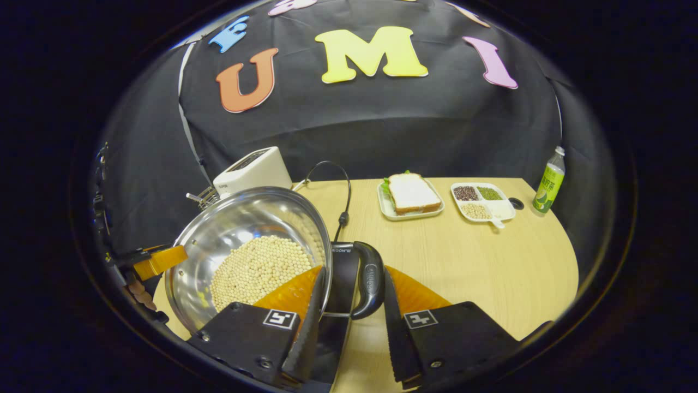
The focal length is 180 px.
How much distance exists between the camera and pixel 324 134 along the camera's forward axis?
1.872 feet

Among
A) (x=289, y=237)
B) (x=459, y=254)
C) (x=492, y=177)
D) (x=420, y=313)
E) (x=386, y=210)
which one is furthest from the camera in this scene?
(x=492, y=177)

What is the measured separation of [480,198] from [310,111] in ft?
1.98

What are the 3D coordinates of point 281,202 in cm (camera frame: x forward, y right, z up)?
(22.6, -9.3, -0.3)

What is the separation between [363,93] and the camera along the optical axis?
479 mm

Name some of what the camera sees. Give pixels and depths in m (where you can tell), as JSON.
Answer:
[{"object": "tray", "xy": [411, 216], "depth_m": 0.357}, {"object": "tabletop", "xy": [491, 262], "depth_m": 0.223}, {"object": "black induction cooktop", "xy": [341, 272]}]

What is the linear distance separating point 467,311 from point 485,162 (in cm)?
71.4

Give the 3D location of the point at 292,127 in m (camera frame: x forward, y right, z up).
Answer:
(0.557, -0.208, 0.295)

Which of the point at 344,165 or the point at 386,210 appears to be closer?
the point at 386,210

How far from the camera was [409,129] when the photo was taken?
0.53 meters

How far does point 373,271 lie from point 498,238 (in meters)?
0.32

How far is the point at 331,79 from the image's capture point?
0.46 metres

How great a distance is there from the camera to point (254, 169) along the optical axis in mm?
365

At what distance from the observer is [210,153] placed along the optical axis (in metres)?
0.56

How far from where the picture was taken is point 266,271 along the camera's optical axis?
0.19 metres

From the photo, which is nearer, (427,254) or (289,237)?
(289,237)

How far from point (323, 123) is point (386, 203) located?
0.39 meters

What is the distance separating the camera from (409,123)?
0.52 meters
